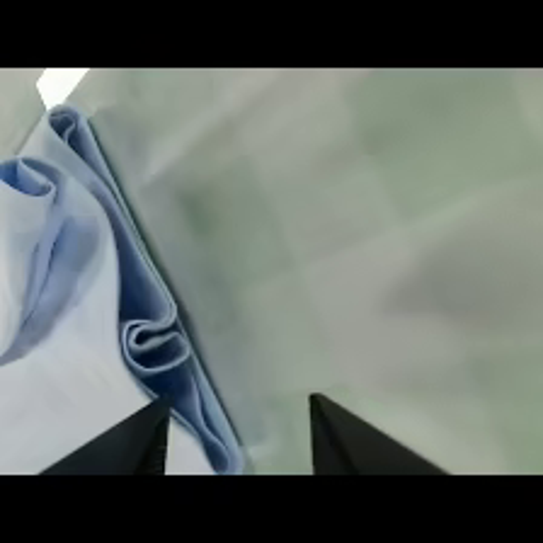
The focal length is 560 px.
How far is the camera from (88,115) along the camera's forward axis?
0.247 metres

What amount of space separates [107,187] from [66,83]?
4.9 cm

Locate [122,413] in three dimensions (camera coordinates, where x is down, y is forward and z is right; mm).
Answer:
(54, 270, -55)

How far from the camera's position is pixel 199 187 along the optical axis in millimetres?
216

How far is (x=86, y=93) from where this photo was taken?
9.60 inches

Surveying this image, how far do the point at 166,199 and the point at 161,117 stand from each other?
3.3cm

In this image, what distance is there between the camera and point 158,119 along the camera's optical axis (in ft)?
0.719

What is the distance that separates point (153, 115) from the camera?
0.220 meters

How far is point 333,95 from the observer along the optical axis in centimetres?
16.7

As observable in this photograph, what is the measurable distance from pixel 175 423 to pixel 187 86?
145 mm

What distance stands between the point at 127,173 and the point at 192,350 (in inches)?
3.30

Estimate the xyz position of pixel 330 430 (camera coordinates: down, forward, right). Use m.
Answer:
(0.039, 0.167, 0.029)

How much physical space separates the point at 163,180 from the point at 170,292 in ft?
0.165

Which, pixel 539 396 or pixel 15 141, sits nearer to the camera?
pixel 539 396

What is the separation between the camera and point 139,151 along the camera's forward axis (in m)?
0.233

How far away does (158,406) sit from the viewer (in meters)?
0.179

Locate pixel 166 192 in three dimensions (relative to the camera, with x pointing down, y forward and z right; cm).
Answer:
(-4.5, 23.1, -2.9)

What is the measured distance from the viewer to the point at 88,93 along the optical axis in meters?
0.243

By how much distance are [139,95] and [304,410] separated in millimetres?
141
